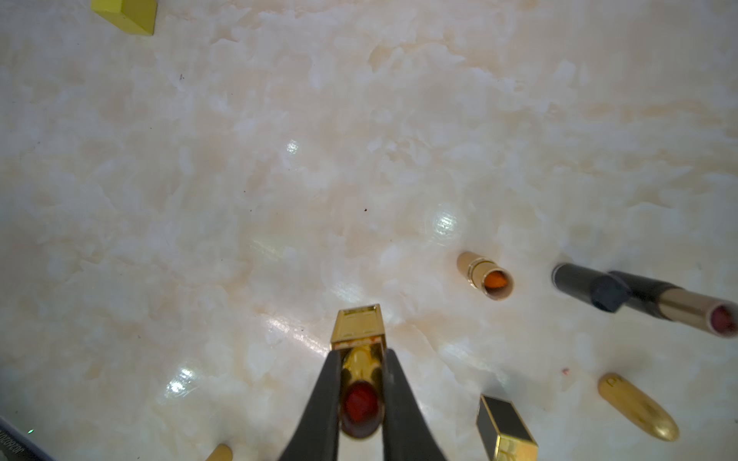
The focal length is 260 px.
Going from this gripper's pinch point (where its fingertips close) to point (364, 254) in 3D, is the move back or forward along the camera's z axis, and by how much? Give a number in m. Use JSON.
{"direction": "forward", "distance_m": 0.112}

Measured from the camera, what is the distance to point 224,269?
226mm

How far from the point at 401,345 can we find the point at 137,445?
26.5cm

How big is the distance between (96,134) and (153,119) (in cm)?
6.5

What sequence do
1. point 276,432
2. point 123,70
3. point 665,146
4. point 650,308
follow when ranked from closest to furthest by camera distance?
point 650,308 < point 665,146 < point 276,432 < point 123,70

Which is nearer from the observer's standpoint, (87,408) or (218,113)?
(218,113)

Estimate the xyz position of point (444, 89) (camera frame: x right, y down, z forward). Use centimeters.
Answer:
(6.4, -9.4, 19.7)

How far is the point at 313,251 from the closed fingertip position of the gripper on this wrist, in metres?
0.128

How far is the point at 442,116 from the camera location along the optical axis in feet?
0.648

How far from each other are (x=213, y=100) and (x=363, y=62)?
134mm

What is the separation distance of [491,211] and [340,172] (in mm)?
120

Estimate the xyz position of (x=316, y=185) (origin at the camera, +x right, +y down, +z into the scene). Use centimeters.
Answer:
(-3.6, -2.8, 21.3)

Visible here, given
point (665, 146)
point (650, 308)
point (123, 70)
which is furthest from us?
point (123, 70)

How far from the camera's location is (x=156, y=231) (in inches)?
9.31

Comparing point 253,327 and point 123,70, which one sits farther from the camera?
point 123,70

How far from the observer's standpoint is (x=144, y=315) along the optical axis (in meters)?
0.239

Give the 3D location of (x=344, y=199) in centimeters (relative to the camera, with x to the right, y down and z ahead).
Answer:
(-1.3, -1.7, 20.9)

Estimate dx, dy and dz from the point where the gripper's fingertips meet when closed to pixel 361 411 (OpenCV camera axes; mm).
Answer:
(0, 3, -17)

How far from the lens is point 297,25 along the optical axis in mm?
215

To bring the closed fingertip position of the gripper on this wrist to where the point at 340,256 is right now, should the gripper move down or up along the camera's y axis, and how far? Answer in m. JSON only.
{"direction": "up", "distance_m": 0.024}

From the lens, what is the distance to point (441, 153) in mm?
198

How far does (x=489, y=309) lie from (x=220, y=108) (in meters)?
0.271

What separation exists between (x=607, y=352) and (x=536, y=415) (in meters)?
0.065

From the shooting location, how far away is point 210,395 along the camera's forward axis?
22.8cm

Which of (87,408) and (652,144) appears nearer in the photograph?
(652,144)

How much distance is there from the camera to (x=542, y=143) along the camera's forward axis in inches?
7.36

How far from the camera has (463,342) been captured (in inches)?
7.69
